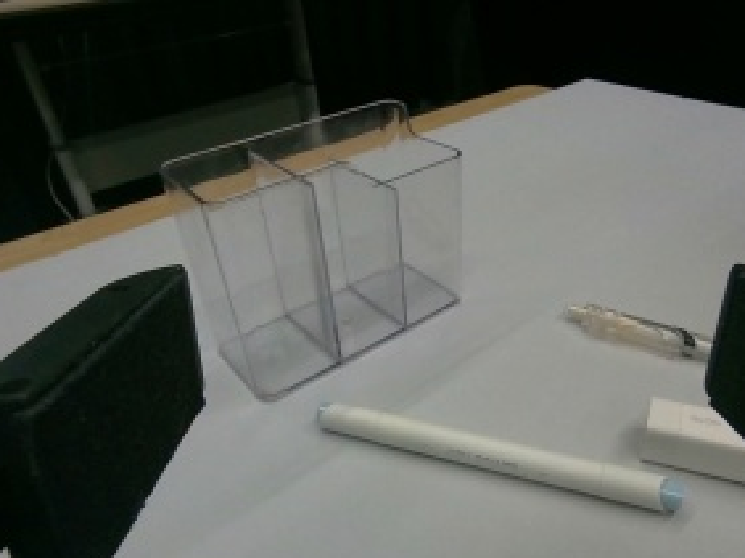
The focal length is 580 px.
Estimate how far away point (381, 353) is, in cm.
29.6
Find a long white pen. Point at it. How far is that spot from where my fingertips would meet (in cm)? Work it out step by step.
Where the fingertips would meet: pixel (465, 328), depth ≈ 11.2 cm
Long white pen: pixel (500, 458), depth ≈ 22.4 cm
Ahead = object depth − fingertip depth = 22.4 − 11.2 = 11.2 cm
Right of the fingertips ≈ 2.4 cm
Down from the fingertips ≈ 5.3 cm
Distance = √(ahead² + right² + down²) = √(11.2² + 2.4² + 5.3²) = 12.6 cm
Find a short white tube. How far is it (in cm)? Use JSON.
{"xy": [709, 442], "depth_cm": 21.1}
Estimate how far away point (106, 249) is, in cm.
40.9
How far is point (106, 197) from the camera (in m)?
1.655
